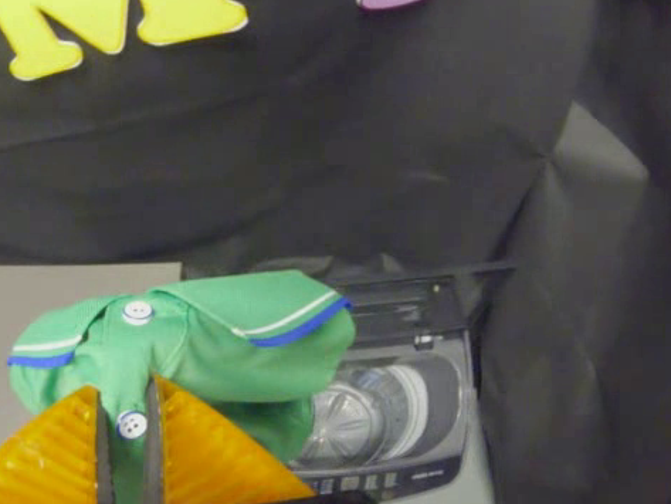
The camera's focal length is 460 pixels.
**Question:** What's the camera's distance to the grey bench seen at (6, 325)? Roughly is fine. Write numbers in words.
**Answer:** forty-three centimetres

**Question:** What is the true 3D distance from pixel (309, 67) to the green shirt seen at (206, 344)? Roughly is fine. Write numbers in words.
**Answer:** sixty-four centimetres

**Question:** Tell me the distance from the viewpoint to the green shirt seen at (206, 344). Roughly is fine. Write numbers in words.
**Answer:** fifteen centimetres

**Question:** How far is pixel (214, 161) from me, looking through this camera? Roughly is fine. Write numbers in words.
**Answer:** eighty-three centimetres

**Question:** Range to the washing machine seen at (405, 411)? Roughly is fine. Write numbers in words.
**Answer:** seventy centimetres

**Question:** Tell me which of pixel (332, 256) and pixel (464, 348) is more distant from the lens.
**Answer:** pixel (332, 256)

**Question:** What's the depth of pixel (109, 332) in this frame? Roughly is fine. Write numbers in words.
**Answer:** fourteen centimetres

